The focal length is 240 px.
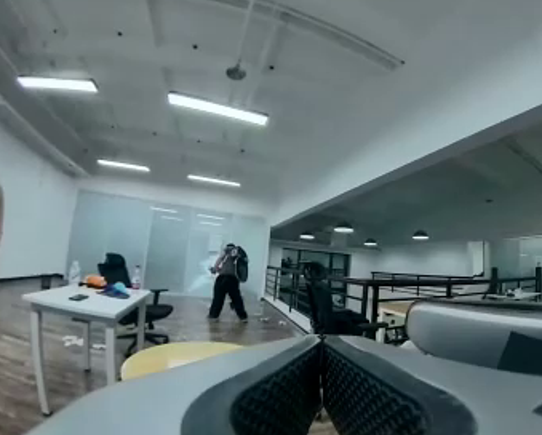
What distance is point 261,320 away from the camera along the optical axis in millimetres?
4539

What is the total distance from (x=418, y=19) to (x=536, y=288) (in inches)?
287.25

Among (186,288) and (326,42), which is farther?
(186,288)

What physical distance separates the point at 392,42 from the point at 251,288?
6.514m

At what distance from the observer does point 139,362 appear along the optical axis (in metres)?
0.826

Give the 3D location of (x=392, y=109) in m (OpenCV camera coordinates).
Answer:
(1.347, -1.258, 2.383)

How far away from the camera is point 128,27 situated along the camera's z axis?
2.563 m

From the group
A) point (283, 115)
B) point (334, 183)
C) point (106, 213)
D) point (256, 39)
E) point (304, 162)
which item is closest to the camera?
point (256, 39)

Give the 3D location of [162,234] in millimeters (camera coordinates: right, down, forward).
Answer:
(-2965, 448, 6502)

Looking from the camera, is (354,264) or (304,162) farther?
(354,264)

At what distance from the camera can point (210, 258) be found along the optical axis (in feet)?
22.123

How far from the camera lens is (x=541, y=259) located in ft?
13.697

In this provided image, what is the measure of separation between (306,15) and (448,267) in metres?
7.498

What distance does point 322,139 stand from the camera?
14.125 feet

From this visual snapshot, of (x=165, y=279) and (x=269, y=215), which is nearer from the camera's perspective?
(x=165, y=279)

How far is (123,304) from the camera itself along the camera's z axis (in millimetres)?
1511

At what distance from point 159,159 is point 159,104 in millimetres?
2563

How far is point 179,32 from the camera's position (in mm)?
2662

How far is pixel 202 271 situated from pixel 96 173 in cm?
400.9

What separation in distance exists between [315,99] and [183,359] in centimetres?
386.2

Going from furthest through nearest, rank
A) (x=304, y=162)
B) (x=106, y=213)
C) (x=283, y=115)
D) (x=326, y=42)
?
(x=106, y=213) → (x=304, y=162) → (x=283, y=115) → (x=326, y=42)

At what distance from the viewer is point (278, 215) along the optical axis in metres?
6.545

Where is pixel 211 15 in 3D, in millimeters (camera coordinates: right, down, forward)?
(-786, -2334, 2365)
